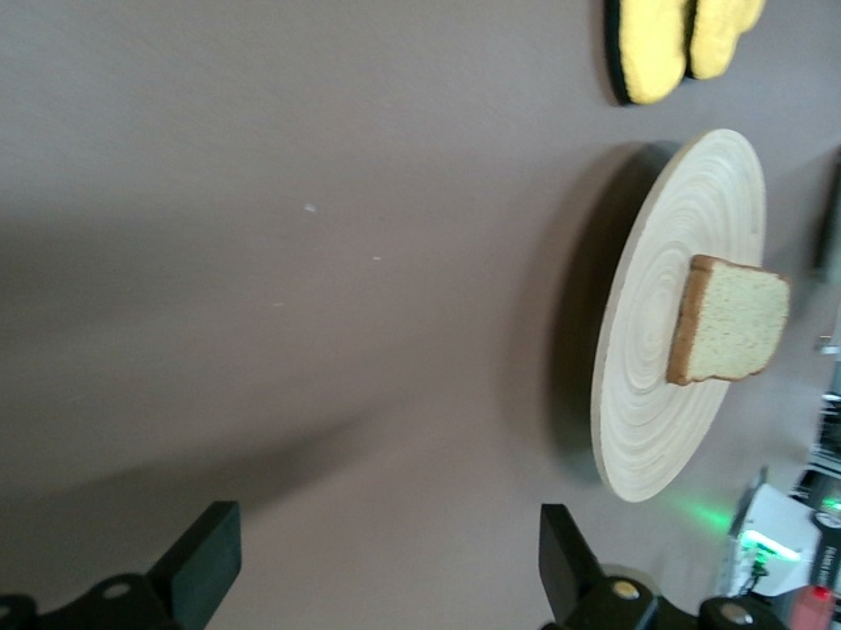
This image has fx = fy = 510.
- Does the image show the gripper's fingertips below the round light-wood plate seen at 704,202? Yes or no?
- yes
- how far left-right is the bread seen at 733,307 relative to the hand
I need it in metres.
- right: 0.278 m
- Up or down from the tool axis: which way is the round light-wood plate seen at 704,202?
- up
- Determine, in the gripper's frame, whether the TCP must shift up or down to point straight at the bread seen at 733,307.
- up
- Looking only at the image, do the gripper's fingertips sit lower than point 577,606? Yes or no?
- no
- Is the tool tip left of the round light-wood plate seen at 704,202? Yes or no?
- yes
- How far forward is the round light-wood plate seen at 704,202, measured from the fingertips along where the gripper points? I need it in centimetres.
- approximately 23.2 cm
